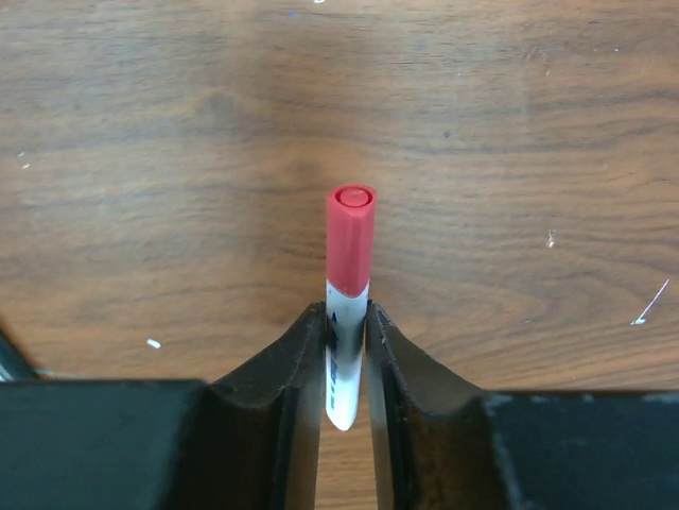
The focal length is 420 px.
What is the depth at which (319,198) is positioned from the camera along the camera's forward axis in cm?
14.8

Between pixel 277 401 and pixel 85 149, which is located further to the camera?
pixel 85 149

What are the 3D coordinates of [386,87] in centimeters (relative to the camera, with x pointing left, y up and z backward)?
(-1.2, 5.6, -13.4)

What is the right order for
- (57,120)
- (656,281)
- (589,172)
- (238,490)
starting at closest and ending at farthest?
1. (238,490)
2. (57,120)
3. (589,172)
4. (656,281)

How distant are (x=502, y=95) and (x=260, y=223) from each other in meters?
0.093

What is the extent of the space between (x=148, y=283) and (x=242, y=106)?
7.5cm

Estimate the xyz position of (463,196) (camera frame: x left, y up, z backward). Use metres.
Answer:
(-0.042, 0.024, -0.152)

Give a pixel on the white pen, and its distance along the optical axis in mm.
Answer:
[345,388], 162 mm

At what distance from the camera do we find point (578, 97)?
0.140m

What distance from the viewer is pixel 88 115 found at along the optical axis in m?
0.130

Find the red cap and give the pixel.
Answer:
[350, 239]

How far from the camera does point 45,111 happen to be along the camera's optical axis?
12.8cm

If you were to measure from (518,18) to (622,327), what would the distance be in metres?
0.139

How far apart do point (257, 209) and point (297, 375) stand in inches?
3.11

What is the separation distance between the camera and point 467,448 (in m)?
0.034

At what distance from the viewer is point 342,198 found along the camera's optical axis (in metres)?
0.107

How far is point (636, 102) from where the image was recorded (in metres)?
0.142

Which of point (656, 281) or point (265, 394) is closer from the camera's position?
point (265, 394)

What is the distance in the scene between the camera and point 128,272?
15.4 cm
